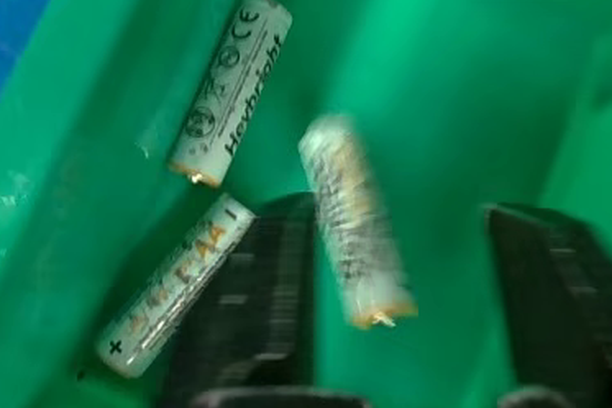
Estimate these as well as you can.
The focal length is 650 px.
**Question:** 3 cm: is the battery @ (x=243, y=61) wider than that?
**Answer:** Nope

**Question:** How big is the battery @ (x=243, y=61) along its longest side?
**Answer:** 4.6 cm

